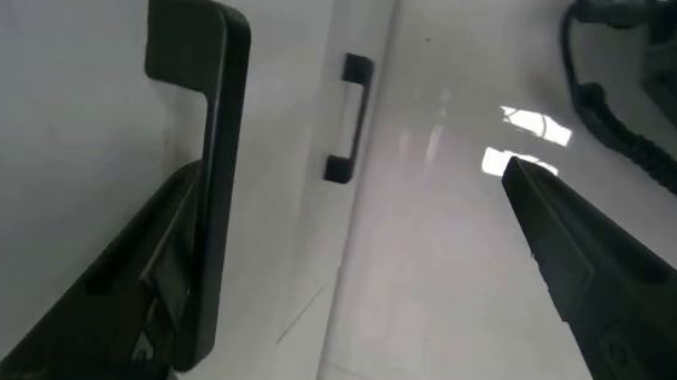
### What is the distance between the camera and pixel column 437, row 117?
50.9 cm.

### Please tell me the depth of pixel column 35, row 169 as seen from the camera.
11.1 cm.

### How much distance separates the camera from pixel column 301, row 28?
23.3 cm.

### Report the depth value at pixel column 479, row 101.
49.0 cm.

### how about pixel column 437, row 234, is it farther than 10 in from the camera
Yep.

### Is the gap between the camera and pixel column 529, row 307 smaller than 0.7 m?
Yep.

